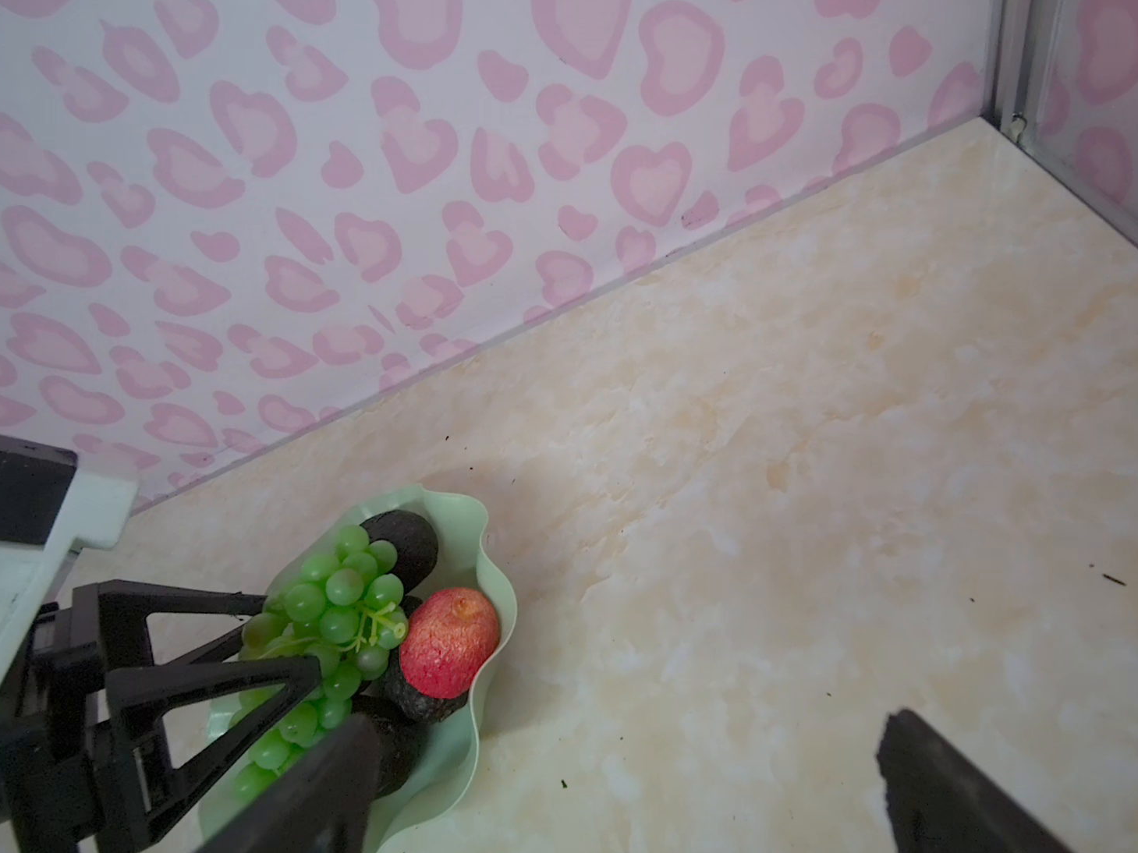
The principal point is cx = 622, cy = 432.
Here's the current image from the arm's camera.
What are the camera-frame x, y, z coordinates of the dark avocado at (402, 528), in cm? The axes are x right, y down, z forward.
(-14.1, 5.1, 33.5)
